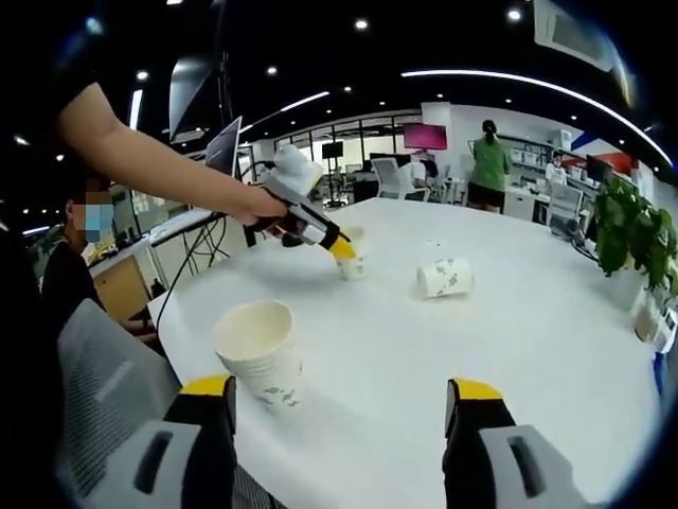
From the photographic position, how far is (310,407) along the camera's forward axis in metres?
0.201

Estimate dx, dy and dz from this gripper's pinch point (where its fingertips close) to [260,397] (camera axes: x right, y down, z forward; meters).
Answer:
(-0.083, 0.055, 0.041)

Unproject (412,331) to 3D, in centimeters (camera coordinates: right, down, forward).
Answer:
(9.9, 7.9, 28.8)

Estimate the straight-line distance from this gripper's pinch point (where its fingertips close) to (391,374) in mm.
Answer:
127

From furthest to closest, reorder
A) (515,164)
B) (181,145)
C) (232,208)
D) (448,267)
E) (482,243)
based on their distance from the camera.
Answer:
1. (181,145)
2. (515,164)
3. (482,243)
4. (448,267)
5. (232,208)

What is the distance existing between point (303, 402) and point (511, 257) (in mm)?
577

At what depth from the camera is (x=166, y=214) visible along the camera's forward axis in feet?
14.166

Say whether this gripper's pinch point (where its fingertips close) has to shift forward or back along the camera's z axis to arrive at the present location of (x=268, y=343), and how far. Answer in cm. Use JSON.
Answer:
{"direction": "forward", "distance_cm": 5.9}

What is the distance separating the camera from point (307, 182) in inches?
11.80

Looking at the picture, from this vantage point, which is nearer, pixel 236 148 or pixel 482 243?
pixel 236 148

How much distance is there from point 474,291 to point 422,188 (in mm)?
2053

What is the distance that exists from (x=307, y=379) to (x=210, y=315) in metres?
0.240

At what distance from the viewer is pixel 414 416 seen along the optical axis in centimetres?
17.9

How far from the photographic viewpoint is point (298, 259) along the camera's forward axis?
1.772ft

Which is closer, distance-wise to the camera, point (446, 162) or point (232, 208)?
point (232, 208)

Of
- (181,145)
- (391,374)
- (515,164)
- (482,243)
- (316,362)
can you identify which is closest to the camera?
(391,374)

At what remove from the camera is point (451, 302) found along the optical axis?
333mm

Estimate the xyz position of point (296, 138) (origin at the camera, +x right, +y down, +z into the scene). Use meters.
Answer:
(-1.253, -3.854, 5.420)

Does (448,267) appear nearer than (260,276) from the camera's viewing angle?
Yes

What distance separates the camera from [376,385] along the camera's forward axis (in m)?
0.220

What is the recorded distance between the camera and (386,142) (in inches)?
190.45

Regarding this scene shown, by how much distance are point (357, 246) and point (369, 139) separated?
5738 mm

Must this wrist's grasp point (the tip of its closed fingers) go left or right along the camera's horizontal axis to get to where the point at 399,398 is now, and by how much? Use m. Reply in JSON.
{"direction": "right", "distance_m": 0.051}

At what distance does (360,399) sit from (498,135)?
5294 millimetres

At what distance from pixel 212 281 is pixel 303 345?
1.095 feet

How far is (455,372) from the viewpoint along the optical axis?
0.216 m

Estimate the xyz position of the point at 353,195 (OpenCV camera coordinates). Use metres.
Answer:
(0.271, -1.617, 4.415)
